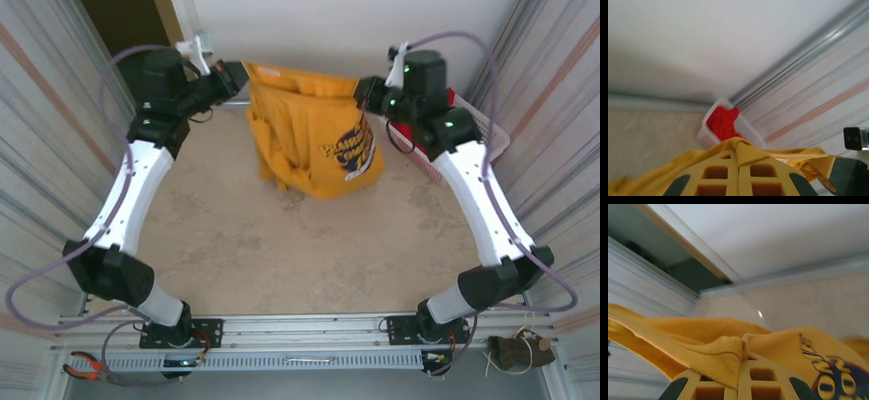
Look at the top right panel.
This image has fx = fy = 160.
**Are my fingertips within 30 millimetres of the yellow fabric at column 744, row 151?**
Yes

